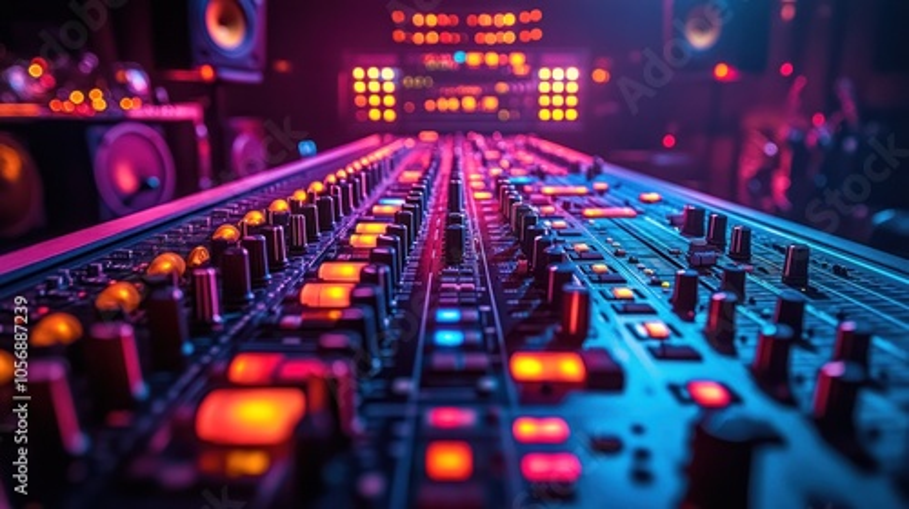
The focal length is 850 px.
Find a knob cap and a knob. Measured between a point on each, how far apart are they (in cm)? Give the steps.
Knob cap: pixel (113, 366), depth ≈ 17.5 cm
Knob: pixel (53, 409), depth ≈ 15.9 cm
Difference in the image plane ≈ 0.8 cm
Depth difference = 17.5 - 15.9 = 1.6 cm
Distance = sqrt(difference in the image plane^2 + depth difference^2) = sqrt(0.8^2 + 1.6^2) = 1.8 cm
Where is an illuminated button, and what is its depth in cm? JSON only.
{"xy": [249, 417], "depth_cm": 17.0}
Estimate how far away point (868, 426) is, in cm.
17.3
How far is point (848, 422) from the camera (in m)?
0.172
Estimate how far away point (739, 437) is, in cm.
15.0
